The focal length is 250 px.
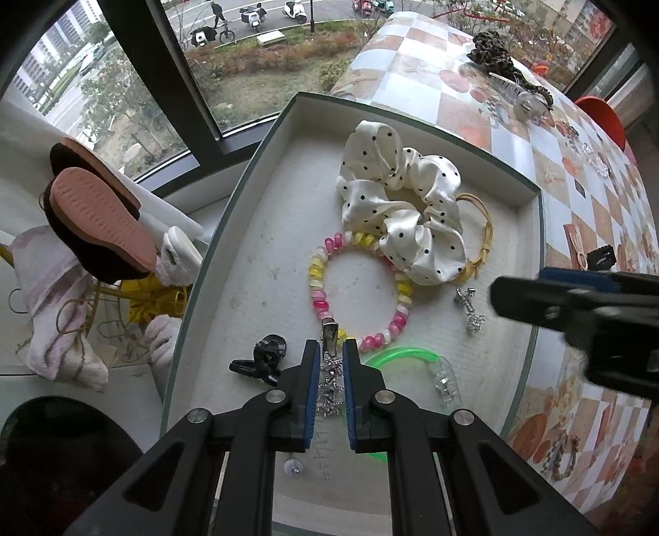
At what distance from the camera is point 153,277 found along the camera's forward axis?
2.040 ft

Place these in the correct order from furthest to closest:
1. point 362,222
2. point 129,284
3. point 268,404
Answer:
1. point 129,284
2. point 362,222
3. point 268,404

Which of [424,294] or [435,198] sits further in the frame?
[424,294]

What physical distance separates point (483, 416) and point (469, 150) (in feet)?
0.658

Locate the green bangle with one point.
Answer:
(400, 353)

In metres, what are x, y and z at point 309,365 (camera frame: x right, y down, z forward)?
(-0.009, 0.032, 0.095)

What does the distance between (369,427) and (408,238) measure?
0.098 m

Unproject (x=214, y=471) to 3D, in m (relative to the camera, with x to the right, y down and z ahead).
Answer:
(-0.033, 0.054, 0.051)

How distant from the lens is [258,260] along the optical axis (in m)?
0.163

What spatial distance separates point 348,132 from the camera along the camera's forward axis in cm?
17.4

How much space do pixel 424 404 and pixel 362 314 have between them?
0.246ft

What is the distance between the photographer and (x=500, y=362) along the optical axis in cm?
15.3

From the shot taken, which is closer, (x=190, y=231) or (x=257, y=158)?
(x=257, y=158)

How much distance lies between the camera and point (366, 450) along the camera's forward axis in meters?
0.062

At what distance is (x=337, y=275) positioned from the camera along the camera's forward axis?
0.160 meters

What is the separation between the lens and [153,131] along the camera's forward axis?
115.4 cm

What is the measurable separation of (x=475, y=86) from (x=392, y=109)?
0.155 meters

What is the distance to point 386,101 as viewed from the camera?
19.5 centimetres

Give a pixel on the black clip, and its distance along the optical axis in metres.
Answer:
(264, 357), 0.136 metres
